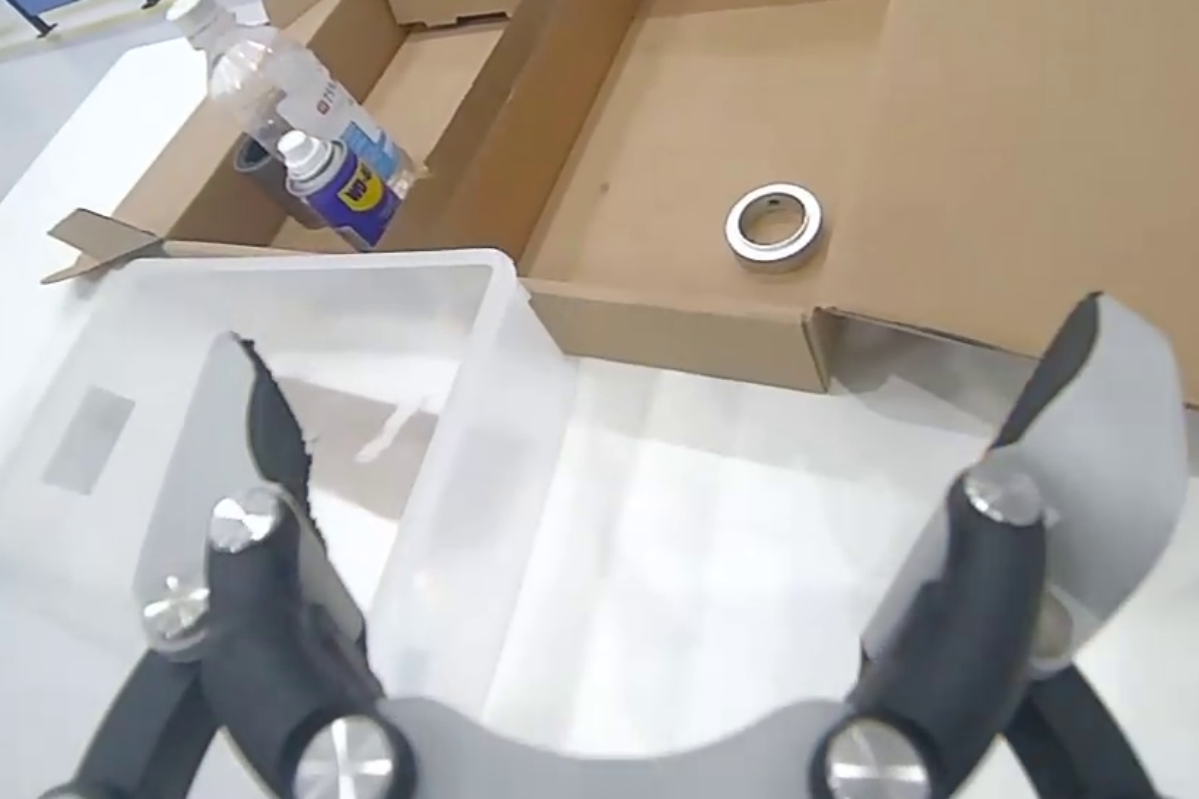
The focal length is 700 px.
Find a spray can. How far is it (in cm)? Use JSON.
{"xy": [326, 174], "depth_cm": 40.2}
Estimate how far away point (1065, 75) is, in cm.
30.7
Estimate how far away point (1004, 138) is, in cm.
29.2
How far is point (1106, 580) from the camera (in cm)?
8.1
